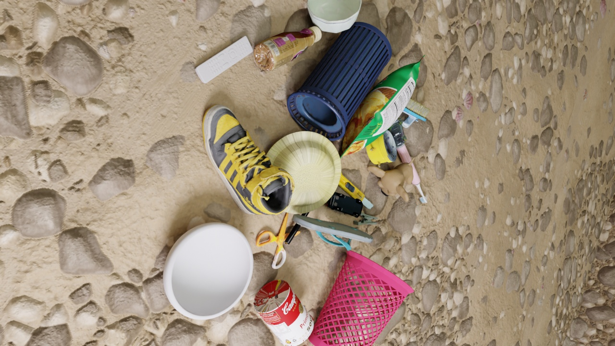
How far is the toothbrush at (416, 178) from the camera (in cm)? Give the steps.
Edges: (400, 146), (425, 203)
Real span across the view ≈ 17.8 cm
Apparent span = √((425 − 400)² + (203 − 146)²) = 62 px
Focal length ≈ 440 px
Distance from the camera = focal length × real span ÷ apparent span = 440 × 17.8 ÷ 62 = 126.3 cm
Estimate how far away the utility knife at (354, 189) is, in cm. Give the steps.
Edges: (339, 179), (371, 207)
Real span across the view ≈ 10.7 cm
Apparent span = √((371 − 339)² + (207 − 179)²) = 43 px
Distance from the camera = focal length × real span ÷ apparent span = 440 × 10.7 ÷ 43 = 109.5 cm
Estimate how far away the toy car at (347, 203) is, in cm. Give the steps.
Edges: (327, 201), (361, 212)
Real span across the view ≈ 8.7 cm
Apparent span = √((361 − 327)² + (212 − 201)²) = 36 px
Distance from the camera = focal length × real span ÷ apparent span = 440 × 8.7 ÷ 36 = 106.3 cm
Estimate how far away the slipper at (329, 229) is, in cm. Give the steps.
Edges: (293, 215), (371, 242)
Real span across the view ≈ 18.6 cm
Apparent span = √((371 − 293)² + (242 − 215)²) = 83 px
Distance from the camera = focal length × real span ÷ apparent span = 440 × 18.6 ÷ 83 = 98.6 cm
